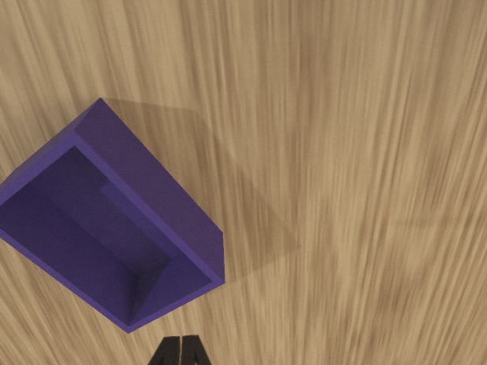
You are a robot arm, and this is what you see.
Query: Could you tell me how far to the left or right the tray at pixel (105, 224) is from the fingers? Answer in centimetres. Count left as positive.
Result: +4.7
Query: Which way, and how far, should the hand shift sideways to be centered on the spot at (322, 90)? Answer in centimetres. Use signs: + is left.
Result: -6.3
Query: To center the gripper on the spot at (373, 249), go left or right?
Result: right
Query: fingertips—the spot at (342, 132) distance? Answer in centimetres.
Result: 12.6
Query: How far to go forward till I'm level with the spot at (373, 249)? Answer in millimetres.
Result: 102
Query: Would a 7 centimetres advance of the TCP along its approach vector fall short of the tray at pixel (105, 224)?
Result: Yes
